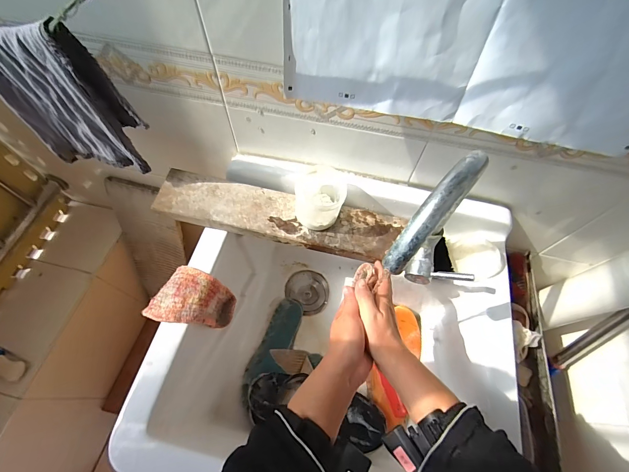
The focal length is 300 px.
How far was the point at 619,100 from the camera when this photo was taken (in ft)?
1.033

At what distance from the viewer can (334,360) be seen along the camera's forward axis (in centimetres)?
35.3

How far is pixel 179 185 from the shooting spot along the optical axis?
0.579 metres

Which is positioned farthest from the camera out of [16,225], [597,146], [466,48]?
[16,225]

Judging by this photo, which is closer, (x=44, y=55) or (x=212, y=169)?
(x=44, y=55)

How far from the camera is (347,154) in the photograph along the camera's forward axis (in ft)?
1.805

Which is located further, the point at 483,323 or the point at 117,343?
the point at 117,343

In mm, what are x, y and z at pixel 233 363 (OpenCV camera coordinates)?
(-178, 279, 668)

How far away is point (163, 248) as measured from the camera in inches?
36.51

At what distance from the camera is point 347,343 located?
14.31 inches

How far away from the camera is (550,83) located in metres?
0.319

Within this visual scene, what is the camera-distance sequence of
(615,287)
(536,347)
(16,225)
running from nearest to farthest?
(615,287) → (536,347) → (16,225)

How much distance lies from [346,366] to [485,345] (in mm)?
295

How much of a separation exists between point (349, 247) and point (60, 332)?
838 millimetres

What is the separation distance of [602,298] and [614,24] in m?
0.448

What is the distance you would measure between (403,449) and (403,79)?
418 millimetres

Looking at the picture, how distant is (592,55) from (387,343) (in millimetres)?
364

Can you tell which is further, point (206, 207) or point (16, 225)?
point (16, 225)

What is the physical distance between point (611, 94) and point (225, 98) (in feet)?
1.610

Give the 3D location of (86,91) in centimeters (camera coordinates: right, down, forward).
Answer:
(-31.2, -19.7, 41.7)

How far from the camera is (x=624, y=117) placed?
0.326 meters

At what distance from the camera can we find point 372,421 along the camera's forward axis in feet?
2.023

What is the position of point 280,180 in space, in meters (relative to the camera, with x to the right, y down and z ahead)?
(-0.065, -0.106, 0.585)
